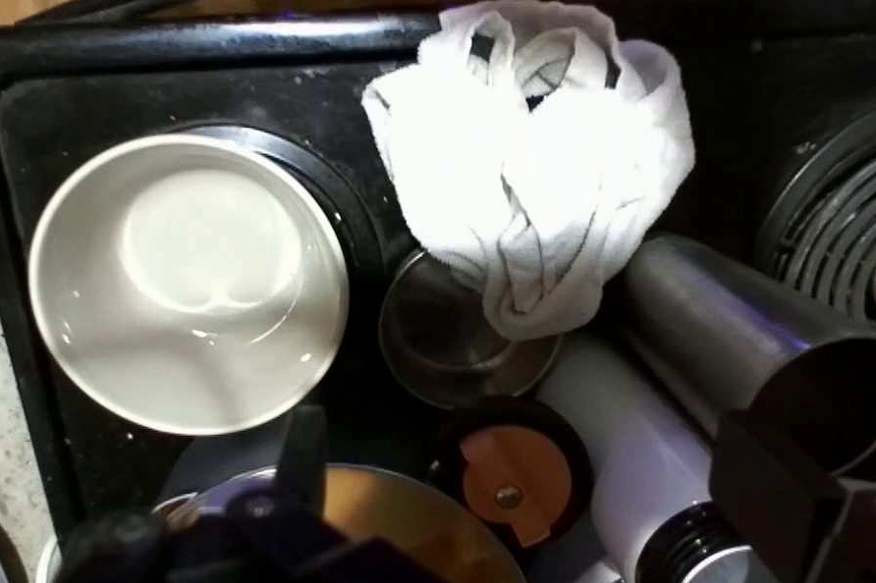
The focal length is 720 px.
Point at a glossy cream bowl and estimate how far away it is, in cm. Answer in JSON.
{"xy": [181, 323], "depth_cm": 43.2}
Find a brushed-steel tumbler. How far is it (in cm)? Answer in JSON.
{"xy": [740, 313], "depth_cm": 33.8}
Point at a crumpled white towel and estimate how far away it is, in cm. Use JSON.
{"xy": [527, 168], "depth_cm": 34.6}
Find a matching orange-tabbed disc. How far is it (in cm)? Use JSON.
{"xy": [516, 483], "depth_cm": 34.3}
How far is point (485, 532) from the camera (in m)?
0.342
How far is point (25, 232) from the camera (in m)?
0.428
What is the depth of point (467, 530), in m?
0.341
